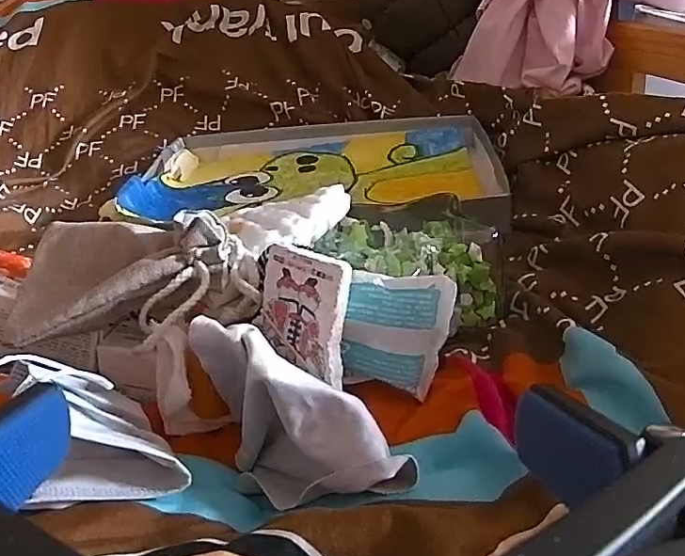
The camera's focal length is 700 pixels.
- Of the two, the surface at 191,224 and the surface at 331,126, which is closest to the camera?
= surface at 191,224
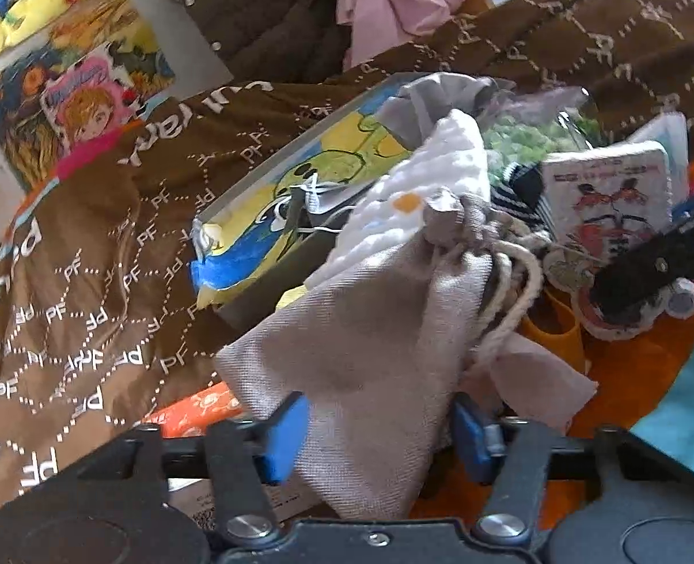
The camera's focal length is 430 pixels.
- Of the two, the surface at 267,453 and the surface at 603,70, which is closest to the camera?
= surface at 267,453
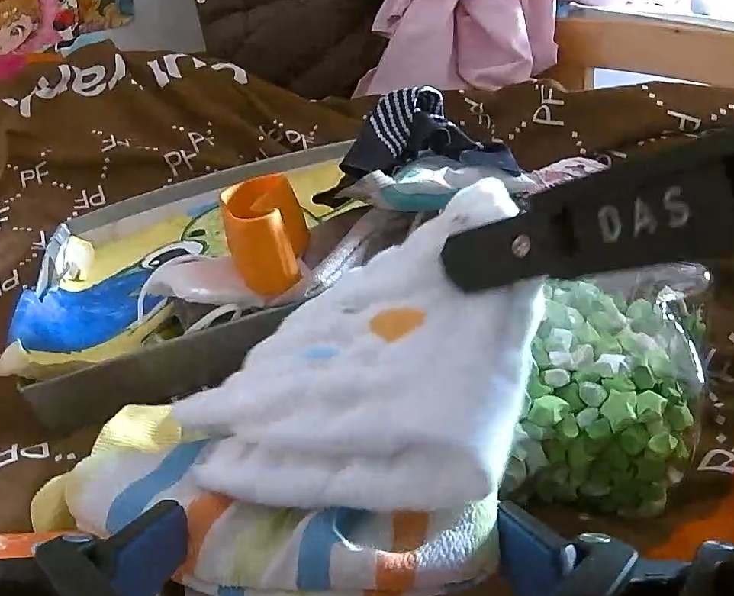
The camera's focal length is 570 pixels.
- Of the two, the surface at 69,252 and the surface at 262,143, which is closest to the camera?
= surface at 69,252
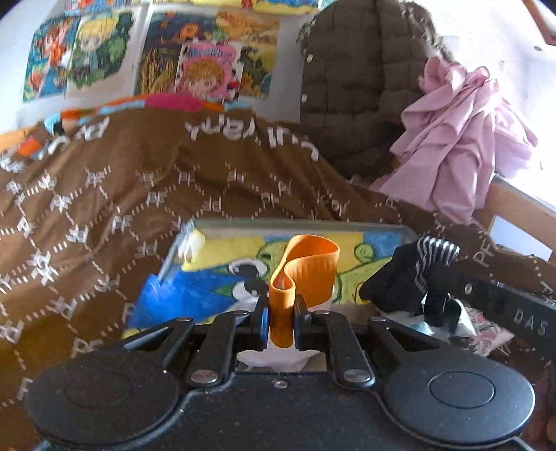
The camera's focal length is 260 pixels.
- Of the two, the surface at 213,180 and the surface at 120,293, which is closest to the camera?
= surface at 120,293
